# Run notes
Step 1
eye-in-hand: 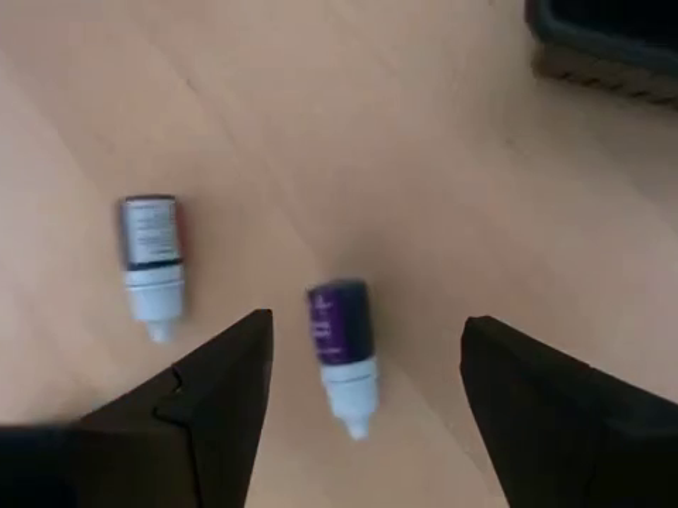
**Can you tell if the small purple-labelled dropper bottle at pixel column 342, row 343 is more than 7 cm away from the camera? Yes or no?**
yes

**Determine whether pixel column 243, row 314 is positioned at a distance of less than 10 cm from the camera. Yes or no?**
no

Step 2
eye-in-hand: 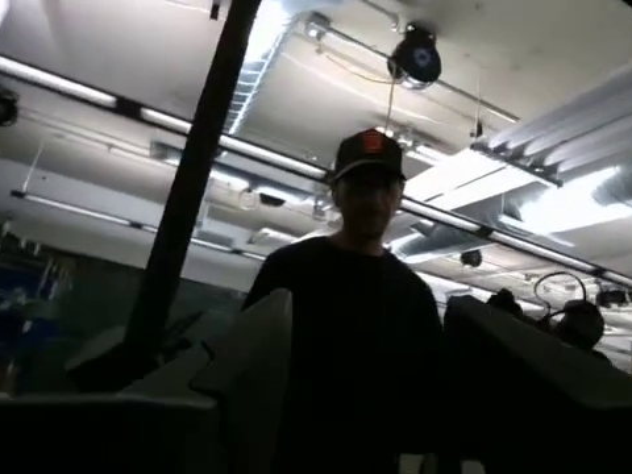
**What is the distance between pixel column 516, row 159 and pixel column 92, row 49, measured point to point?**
about 327.9 cm

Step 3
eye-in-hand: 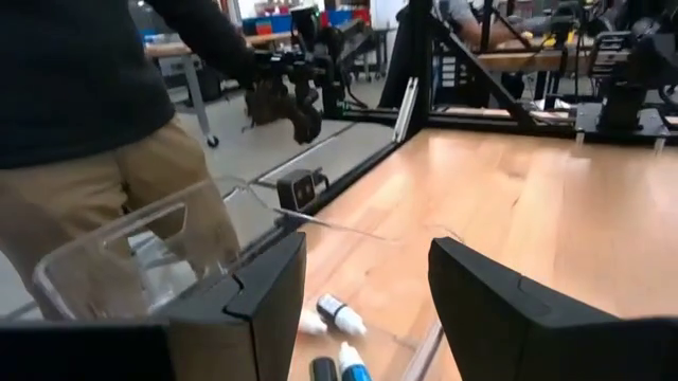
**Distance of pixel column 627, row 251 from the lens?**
about 34.0 cm

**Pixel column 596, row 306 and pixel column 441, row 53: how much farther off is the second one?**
about 43.1 cm

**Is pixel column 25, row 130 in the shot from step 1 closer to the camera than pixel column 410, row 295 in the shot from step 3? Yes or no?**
yes

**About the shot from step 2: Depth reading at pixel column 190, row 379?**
about 6.2 cm

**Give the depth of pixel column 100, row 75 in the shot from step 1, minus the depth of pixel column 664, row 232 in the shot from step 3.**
-20.5 cm

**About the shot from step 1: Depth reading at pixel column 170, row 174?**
about 15.6 cm

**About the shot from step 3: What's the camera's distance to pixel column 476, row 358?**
about 7.6 cm

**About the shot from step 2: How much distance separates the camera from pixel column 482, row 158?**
about 276.5 cm

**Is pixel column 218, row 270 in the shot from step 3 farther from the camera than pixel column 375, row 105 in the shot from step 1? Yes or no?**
yes

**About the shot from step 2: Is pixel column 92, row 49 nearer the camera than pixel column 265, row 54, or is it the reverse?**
pixel column 265, row 54

